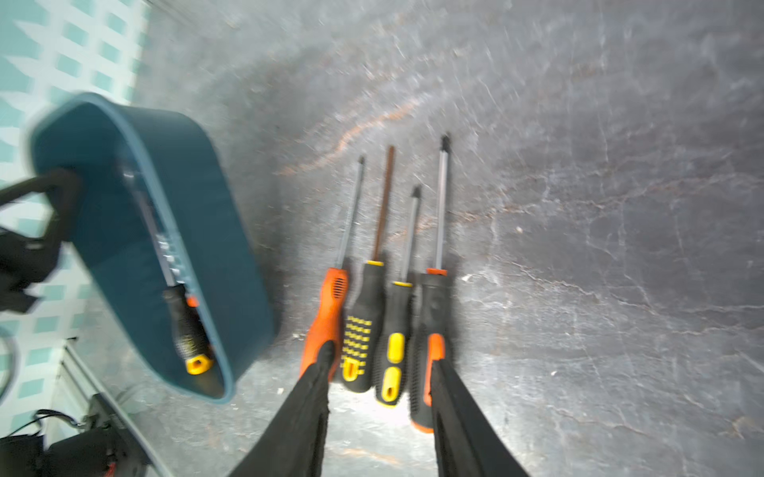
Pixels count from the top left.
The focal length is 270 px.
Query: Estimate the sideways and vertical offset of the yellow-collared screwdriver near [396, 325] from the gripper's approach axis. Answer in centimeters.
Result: Aligning the claw with the yellow-collared screwdriver near [396, 325] in the tool frame takes 1.4 cm to the right and 5.9 cm down.
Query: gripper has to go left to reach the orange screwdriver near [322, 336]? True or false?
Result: True
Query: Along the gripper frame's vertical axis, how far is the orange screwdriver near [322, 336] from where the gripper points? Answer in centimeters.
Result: For the arm to point straight at the orange screwdriver near [322, 336], its up/down shift in the end effector's frame is 8.4 cm down.
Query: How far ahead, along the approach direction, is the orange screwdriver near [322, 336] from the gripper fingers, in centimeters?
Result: Around 9.9 cm to go.
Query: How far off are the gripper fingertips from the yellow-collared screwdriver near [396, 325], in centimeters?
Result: The fingertips are 10.6 cm from the yellow-collared screwdriver near [396, 325].
